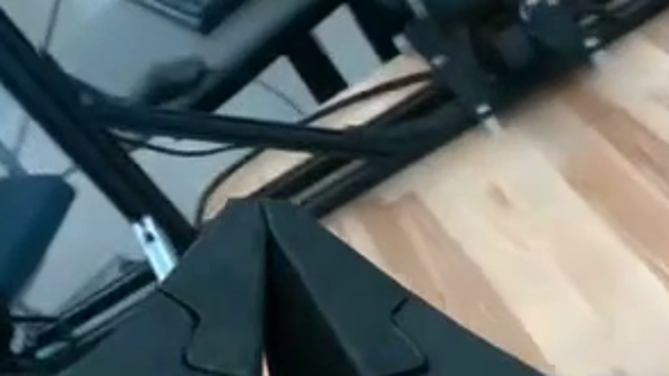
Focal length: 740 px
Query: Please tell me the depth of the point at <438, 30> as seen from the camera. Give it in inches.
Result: 30.3 inches.
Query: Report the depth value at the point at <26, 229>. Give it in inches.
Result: 71.1 inches.
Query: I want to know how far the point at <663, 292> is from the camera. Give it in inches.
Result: 20.8 inches.
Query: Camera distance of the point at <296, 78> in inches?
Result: 56.9 inches.
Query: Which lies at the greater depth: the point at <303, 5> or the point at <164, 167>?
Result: The point at <303, 5>.
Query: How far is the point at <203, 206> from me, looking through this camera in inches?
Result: 33.1 inches.
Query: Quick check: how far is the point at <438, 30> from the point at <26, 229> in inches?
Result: 54.7 inches.
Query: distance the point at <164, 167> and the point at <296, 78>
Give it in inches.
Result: 26.8 inches.
